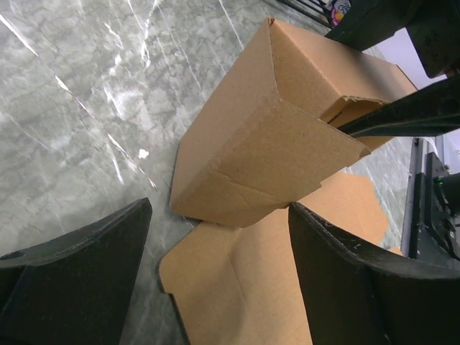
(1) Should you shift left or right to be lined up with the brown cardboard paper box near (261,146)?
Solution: The answer is right.
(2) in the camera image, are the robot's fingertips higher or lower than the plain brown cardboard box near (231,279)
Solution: In the camera image, the robot's fingertips appear higher than the plain brown cardboard box near (231,279).
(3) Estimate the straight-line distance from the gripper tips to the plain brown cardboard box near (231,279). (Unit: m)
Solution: 0.051m away.
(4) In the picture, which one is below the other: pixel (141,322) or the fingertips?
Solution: In the picture, pixel (141,322) is below the fingertips.
